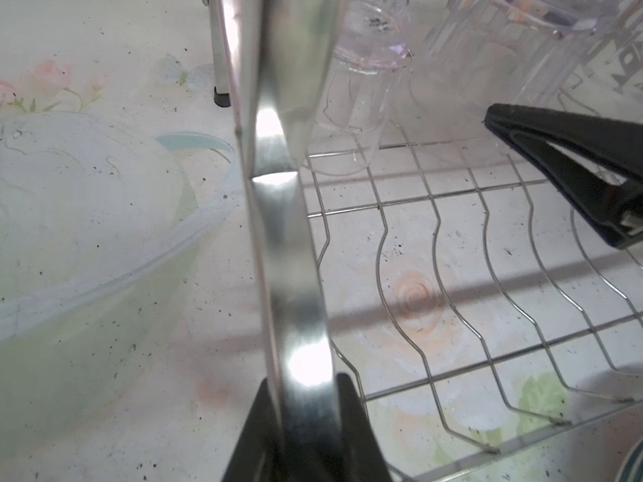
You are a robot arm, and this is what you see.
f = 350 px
Q1. Along the gripper's axis, how far is the dish rack at x=496, y=298 ahead of the jaws?
[a] 22.6 cm [b] 6.4 cm [c] 12.1 cm [d] 3.4 cm
A1. c

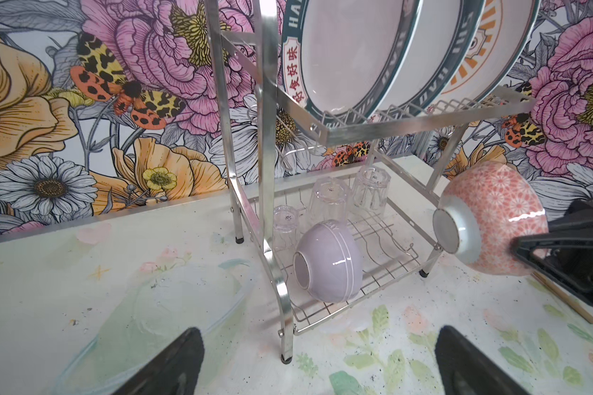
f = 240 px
Q2. Along the gripper's axis, how far is the white bowl at x=328, y=256 ahead of the jaws?
[a] 9.5 cm [b] 19.0 cm [c] 76.0 cm [d] 38.0 cm
A2. b

